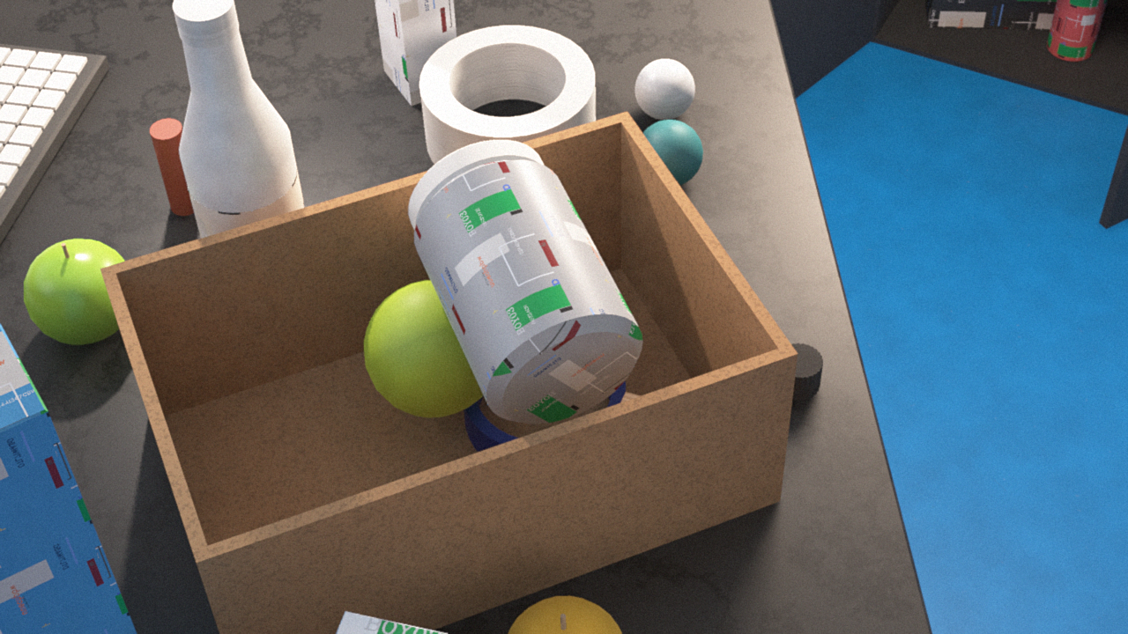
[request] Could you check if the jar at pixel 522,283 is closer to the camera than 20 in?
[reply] no
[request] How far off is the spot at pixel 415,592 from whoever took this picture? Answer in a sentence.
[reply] The camera sees the spot at pixel 415,592 at a depth of 32.0 in.
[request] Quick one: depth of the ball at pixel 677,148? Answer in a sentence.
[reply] From the viewpoint of this photo, the ball at pixel 677,148 is 40.6 in away.
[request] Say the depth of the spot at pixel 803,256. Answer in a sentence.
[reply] The range from the camera to the spot at pixel 803,256 is 40.1 in.
